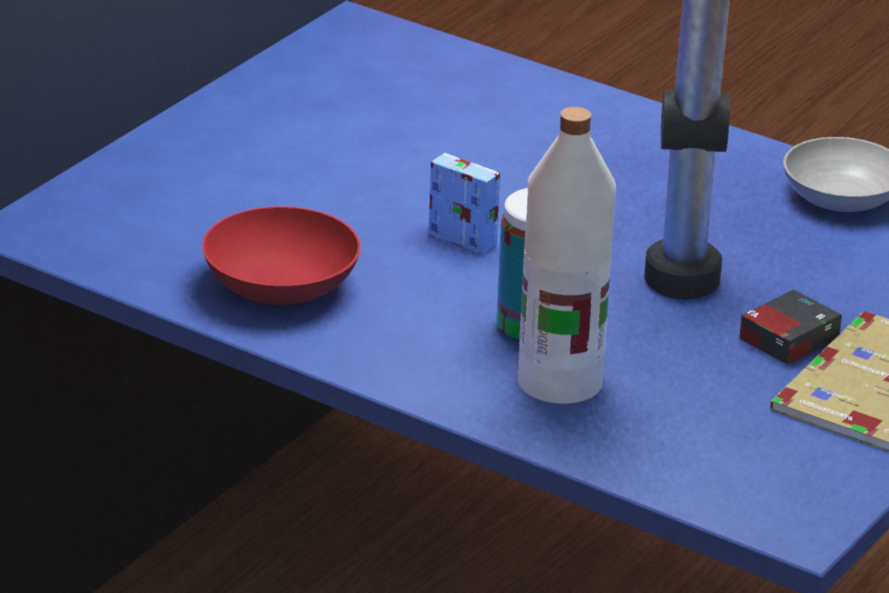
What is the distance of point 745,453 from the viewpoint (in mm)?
3277

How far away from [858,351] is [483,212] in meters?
0.442

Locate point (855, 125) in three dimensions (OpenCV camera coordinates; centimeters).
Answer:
(65.2, -27.1, 519.2)

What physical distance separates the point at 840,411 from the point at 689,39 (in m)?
0.412

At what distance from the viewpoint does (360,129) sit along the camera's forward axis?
3.841 metres

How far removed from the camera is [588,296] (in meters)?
3.286

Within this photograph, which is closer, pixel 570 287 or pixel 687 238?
pixel 570 287

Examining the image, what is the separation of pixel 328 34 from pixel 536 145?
37.1 centimetres

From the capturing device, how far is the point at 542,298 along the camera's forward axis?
3291mm

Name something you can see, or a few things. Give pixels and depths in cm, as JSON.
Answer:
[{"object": "bowl", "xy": [839, 173], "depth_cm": 376.8}, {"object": "bottle", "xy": [567, 267], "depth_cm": 326.3}]

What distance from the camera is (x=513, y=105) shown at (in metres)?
3.905

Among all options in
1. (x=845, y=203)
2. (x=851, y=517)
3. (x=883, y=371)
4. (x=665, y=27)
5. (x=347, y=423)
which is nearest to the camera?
(x=851, y=517)

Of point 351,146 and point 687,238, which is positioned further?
point 351,146

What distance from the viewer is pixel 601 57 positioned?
17.612 ft

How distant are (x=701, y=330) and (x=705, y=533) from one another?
0.370 m

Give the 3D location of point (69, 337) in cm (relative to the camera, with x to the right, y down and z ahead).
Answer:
(-44.0, 4.8, 384.6)

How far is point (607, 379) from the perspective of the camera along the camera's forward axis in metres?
3.388

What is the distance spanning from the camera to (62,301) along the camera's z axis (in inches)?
149.97
